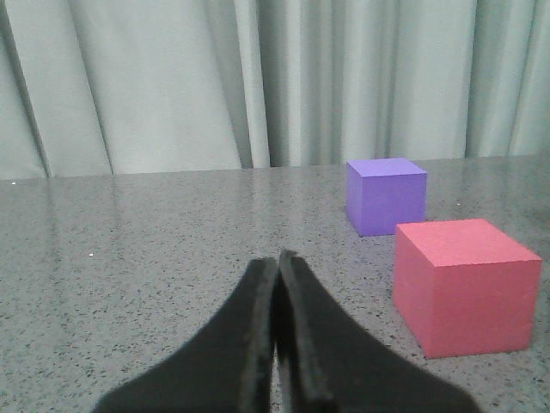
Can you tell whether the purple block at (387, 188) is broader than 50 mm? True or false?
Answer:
True.
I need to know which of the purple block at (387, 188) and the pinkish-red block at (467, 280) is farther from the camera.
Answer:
The purple block.
